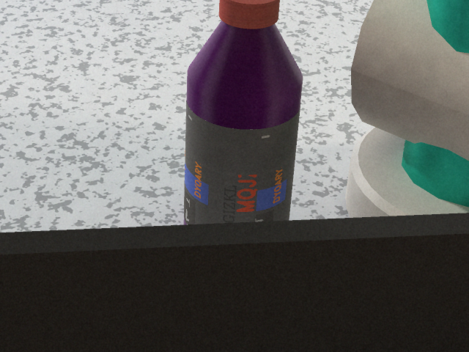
Operator: Compare the bottle @ [242, 119] with the spot at [174, 168]: which one is closer to the camera?
Robot: Depth-wise, of the bottle @ [242, 119] and the spot at [174, 168], the nearer is the bottle @ [242, 119].
Operator: What distance separates the spot at [175, 24] from the camera in inches? A rough figure will do.
Robot: The distance between the lens and the spot at [175, 24] is 31 inches.
Operator: What's the distance to the spot at [1, 155] from the camera position in inches? A rough figure will do.
Robot: In camera coordinates, the spot at [1, 155] has a depth of 24 inches.
